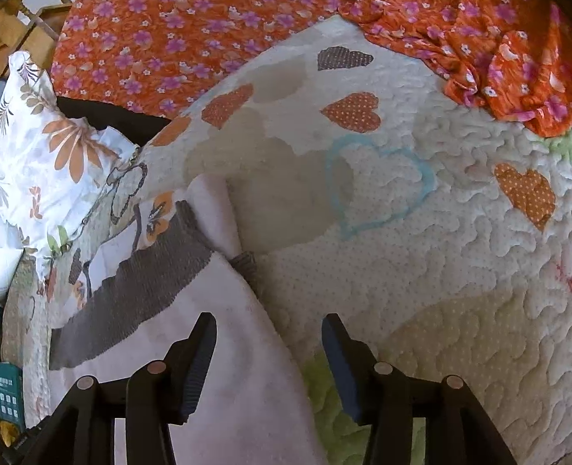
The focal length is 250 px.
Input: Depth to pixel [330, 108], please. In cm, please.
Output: Roughly 23 cm.
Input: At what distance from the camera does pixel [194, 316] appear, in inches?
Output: Roughly 7 in.
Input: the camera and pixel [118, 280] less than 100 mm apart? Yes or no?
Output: No.
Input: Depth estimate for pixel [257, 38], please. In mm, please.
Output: Roughly 355 mm.
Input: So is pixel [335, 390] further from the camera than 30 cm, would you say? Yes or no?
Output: No.
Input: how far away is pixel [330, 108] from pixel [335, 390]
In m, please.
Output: Roughly 0.24 m.
